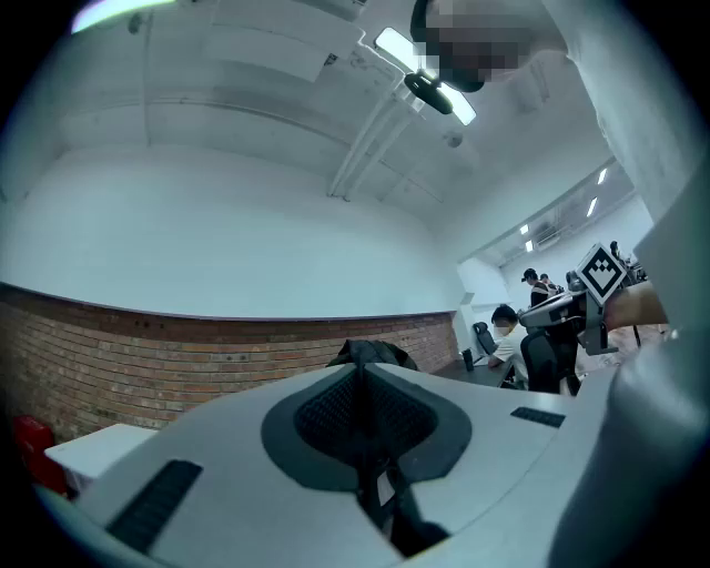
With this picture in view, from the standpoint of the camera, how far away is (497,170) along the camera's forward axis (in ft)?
6.06

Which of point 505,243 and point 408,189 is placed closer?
point 408,189

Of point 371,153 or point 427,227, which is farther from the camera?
point 427,227

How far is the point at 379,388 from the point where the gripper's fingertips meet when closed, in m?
0.02

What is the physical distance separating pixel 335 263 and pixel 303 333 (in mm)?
614

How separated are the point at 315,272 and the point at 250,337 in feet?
2.12

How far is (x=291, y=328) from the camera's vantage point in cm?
109.1

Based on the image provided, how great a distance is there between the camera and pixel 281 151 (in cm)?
139.5

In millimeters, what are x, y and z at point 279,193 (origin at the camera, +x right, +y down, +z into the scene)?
(-715, -818, 1354)

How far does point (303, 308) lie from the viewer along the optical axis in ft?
3.56

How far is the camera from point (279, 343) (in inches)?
39.66

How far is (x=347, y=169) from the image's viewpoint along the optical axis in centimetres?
145.8

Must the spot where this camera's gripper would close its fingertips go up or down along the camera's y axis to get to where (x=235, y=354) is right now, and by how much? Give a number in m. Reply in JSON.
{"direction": "down", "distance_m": 0.383}

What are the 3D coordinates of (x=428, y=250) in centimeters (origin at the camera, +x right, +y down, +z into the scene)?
(111.3, -49.9, 245.1)

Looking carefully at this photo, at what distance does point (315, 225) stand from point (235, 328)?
1042 mm

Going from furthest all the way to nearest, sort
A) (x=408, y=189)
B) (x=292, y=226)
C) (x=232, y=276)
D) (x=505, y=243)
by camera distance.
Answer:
1. (x=505, y=243)
2. (x=408, y=189)
3. (x=292, y=226)
4. (x=232, y=276)

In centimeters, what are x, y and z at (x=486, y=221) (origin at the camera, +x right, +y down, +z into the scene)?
(194.6, -91.9, 206.7)

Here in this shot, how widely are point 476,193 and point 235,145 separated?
3276 mm

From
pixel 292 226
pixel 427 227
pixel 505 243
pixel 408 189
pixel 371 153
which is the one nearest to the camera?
pixel 292 226

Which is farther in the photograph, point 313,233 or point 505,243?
point 505,243

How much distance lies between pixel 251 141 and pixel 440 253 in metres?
2.96

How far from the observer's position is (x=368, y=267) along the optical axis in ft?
5.17

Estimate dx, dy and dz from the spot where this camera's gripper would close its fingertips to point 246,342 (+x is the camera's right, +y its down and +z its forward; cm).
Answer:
(-69.3, 32.1, 79.2)

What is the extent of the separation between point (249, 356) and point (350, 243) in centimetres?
124.0

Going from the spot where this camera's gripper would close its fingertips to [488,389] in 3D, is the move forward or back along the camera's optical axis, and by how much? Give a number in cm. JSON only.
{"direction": "back", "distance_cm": 5.0}

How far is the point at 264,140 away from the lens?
1236 millimetres

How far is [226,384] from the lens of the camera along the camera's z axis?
0.74 m
